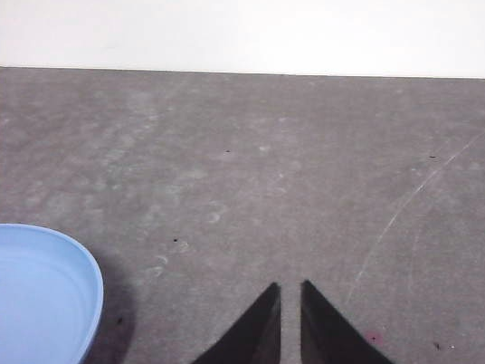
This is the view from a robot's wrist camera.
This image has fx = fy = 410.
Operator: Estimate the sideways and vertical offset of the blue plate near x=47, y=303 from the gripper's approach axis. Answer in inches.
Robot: left 6.2 inches; down 3.5 inches
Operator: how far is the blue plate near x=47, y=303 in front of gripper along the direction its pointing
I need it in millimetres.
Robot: 122 millimetres
